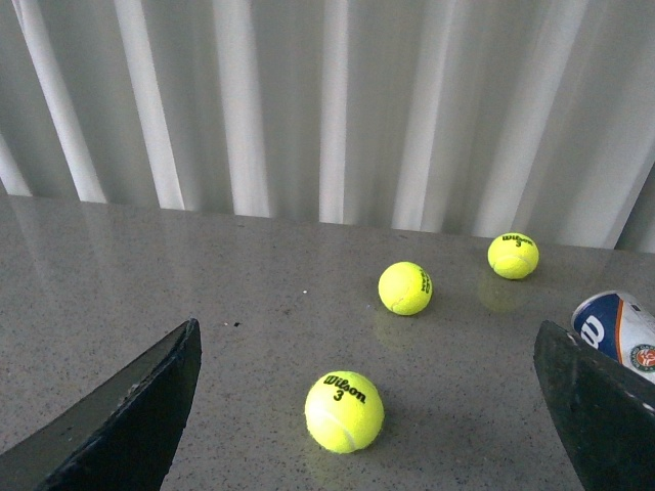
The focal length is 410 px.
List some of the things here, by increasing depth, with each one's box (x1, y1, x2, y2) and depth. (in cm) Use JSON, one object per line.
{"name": "yellow tennis ball", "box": [305, 371, 384, 453], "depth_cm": 32.4}
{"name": "blue and white can", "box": [571, 291, 655, 383], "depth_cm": 40.0}
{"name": "yellow tennis ball", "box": [379, 262, 433, 315], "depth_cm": 48.8}
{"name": "yellow tennis ball", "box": [488, 232, 539, 279], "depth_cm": 58.2}

